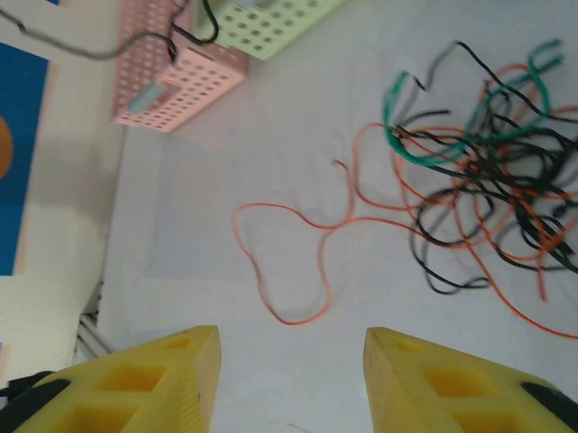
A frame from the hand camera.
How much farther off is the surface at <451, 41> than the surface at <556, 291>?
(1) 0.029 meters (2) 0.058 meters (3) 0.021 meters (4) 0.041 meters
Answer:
2
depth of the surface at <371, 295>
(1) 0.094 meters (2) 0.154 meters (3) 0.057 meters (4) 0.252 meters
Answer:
4
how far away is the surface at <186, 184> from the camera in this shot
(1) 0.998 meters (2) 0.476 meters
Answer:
2
